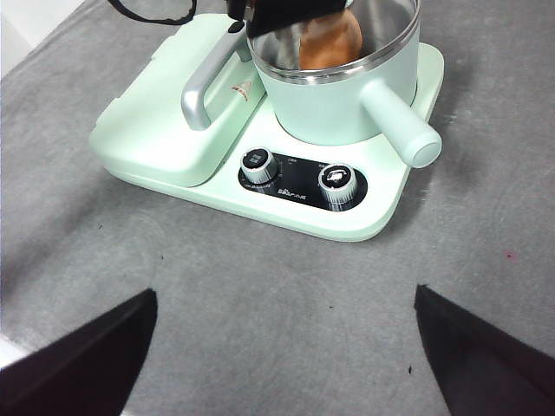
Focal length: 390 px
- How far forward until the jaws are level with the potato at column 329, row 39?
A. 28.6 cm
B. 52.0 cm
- A.
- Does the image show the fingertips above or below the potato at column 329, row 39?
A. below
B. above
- A.
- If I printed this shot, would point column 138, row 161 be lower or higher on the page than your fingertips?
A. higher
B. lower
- A.
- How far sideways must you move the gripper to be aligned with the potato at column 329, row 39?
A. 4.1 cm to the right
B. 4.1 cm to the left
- A.
